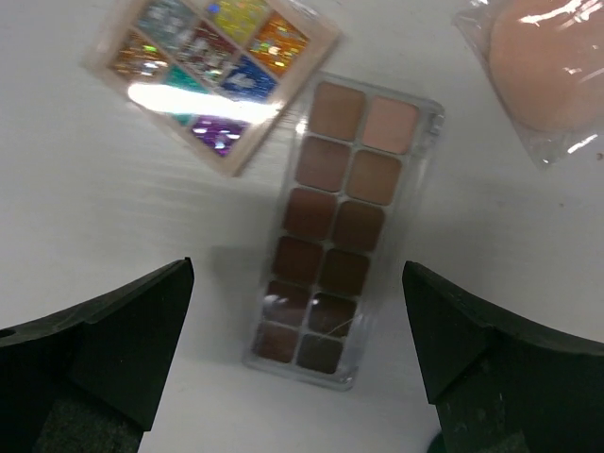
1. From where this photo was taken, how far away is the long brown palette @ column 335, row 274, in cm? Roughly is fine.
It's 16 centimeters away.
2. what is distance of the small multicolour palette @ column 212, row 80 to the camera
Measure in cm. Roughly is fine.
I'd say 15 centimeters.
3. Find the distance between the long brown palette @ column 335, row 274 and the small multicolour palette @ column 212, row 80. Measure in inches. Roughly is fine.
Straight line: 4 inches.
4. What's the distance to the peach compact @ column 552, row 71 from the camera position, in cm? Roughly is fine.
The depth is 14 centimeters.
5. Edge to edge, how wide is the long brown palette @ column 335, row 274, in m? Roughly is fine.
Maybe 0.05 meters.
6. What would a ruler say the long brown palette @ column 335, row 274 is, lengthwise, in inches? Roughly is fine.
Estimated 5 inches.
